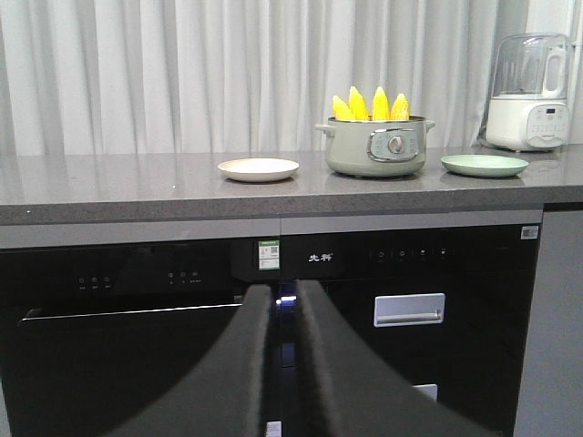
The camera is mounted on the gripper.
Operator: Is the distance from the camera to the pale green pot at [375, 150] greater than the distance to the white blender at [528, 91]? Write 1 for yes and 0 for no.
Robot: 0
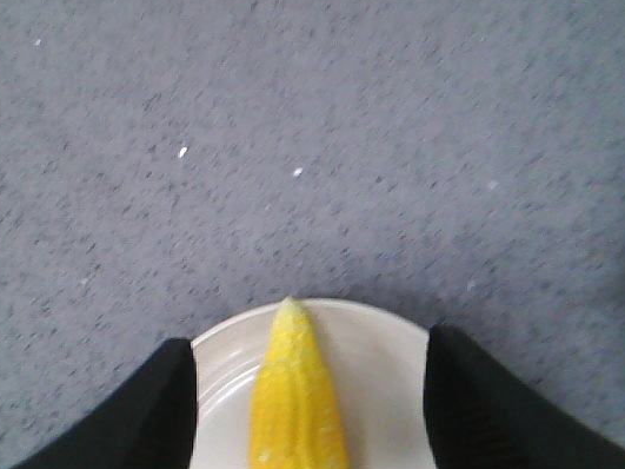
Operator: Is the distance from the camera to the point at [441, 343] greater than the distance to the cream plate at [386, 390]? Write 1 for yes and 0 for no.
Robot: 0
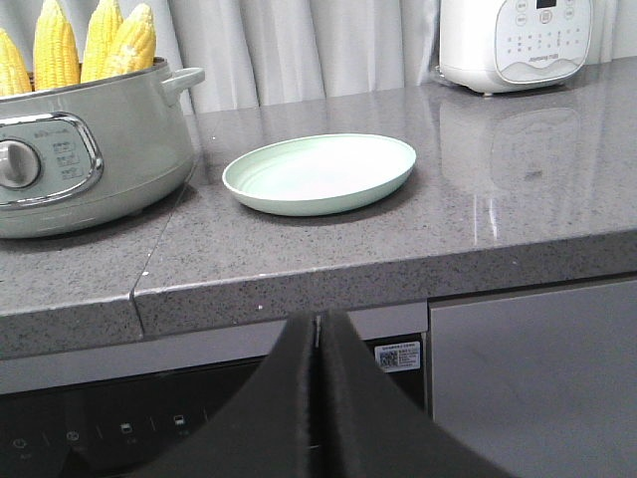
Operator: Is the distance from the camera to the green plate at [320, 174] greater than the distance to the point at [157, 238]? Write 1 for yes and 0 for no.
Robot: 1
